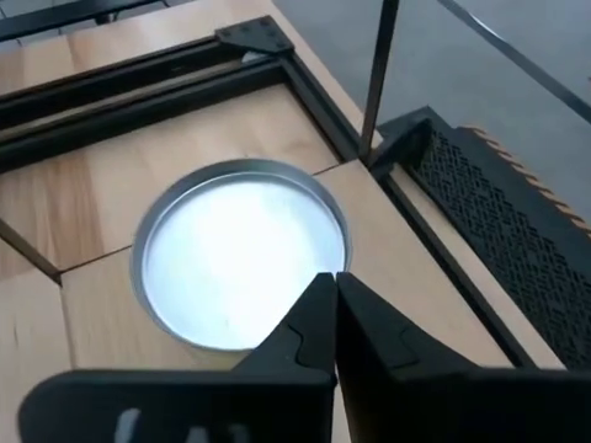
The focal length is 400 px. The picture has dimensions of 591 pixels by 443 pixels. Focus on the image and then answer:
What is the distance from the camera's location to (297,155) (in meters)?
0.322

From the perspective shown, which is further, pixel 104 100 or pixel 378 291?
pixel 104 100

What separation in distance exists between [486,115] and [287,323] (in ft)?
5.564

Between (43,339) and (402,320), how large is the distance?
0.257 meters

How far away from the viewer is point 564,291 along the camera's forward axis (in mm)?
530

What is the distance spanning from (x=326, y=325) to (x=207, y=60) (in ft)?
1.184

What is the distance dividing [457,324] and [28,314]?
0.264m

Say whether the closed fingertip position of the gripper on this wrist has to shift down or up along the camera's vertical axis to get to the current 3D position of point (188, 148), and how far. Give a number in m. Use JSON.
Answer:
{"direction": "up", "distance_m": 0.081}

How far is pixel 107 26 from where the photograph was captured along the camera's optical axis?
42.9 centimetres

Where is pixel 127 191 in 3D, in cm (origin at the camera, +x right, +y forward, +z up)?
(-13.2, 31.1, 2.4)

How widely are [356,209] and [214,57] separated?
0.236 metres

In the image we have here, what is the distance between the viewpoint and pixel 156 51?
1.229 feet

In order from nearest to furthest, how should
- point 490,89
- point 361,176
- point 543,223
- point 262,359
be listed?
point 262,359 → point 361,176 → point 543,223 → point 490,89

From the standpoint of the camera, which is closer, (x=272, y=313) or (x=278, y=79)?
(x=272, y=313)

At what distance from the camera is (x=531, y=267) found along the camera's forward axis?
55.0 cm

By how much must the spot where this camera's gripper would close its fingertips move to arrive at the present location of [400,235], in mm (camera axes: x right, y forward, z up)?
(49, 117, 12)

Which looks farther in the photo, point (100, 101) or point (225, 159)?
point (100, 101)

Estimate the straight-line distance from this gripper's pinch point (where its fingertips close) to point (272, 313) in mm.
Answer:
95

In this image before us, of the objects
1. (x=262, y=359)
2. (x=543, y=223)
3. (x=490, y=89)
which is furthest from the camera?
(x=490, y=89)

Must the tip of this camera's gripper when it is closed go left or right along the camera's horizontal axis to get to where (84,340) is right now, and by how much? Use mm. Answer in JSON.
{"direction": "left", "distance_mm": 118}

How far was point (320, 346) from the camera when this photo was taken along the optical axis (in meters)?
0.065

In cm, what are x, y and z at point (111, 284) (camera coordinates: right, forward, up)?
(-10.1, 21.6, -3.5)

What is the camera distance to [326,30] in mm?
1698

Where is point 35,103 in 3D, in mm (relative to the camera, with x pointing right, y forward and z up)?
(-227, 343, 102)

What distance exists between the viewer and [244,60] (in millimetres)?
370

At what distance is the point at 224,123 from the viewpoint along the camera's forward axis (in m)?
0.347

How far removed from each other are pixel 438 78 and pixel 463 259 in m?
1.624
